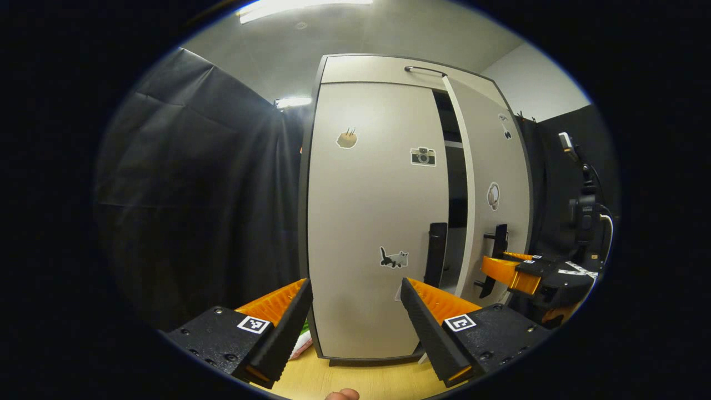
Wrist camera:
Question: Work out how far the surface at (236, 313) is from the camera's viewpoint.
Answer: Around 6.4 cm

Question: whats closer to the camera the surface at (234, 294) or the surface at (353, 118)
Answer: The surface at (353, 118)

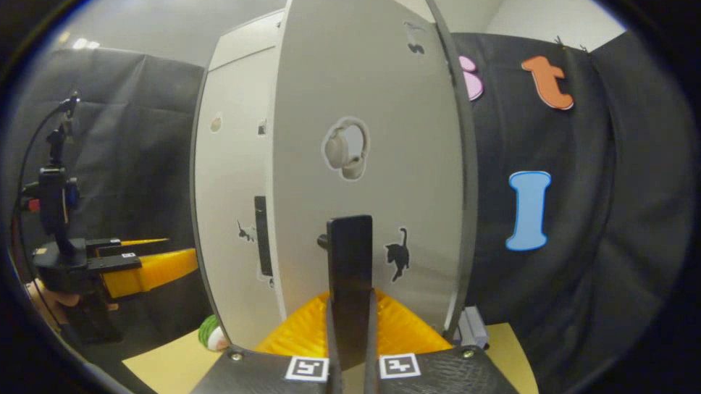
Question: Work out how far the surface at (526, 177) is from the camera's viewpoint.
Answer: Around 46.2 cm

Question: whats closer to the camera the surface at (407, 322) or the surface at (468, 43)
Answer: The surface at (407, 322)

